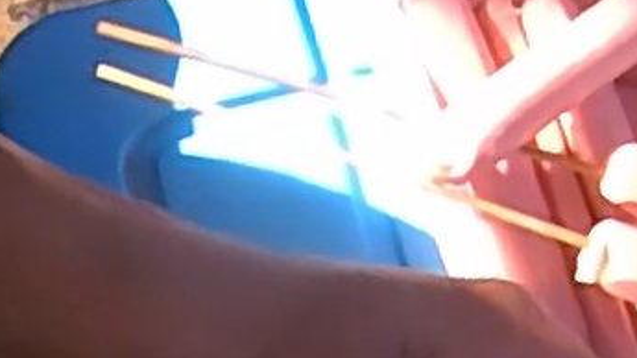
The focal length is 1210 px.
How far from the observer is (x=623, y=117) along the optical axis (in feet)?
1.23

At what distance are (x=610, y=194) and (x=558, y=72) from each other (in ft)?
0.13

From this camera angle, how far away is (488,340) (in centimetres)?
21.9

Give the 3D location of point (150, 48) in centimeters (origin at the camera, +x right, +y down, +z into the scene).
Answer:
(-6.1, -4.8, 44.6)

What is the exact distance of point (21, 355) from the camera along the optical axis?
0.24 m

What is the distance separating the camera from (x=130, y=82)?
17.65 inches

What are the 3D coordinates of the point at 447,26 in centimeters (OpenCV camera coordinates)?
(4.0, -4.7, 36.8)

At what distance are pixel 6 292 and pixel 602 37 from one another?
189 mm

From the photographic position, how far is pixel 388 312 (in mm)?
219

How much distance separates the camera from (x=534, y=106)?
1.096 feet

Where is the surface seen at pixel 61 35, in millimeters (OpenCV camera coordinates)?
(-92, -52, 444)

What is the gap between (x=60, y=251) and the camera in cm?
23.2

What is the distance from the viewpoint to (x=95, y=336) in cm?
22.7

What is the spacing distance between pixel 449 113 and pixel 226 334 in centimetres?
14.1

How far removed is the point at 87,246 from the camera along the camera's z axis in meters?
0.23
